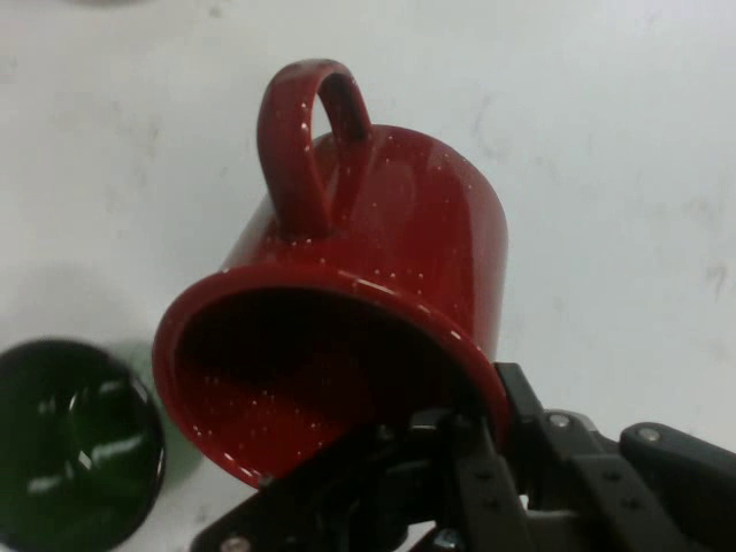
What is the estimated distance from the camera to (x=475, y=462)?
0.116m

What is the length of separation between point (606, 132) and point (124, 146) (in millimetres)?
246

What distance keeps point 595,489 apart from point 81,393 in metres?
0.307

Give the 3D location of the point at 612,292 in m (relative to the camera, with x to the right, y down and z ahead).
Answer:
(0.118, 0.009, 0.339)

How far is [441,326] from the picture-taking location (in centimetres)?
13.7

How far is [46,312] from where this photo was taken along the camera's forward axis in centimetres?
36.8

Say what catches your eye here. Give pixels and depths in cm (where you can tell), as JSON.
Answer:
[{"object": "mug", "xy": [380, 277]}, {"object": "cup", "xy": [73, 443], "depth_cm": 35.4}, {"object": "handle", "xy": [308, 144]}]

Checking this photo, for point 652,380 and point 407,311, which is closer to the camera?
point 407,311

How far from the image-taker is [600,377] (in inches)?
13.31

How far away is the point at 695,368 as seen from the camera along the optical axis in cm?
33.4

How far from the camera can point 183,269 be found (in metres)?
0.361

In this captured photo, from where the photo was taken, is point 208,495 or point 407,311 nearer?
point 407,311

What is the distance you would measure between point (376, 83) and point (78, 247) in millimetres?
178

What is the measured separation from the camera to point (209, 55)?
1.203 ft

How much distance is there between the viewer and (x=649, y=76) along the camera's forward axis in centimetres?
34.3

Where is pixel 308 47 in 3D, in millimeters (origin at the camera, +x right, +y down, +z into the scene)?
(-31, -118, 362)

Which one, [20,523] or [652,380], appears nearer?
[20,523]
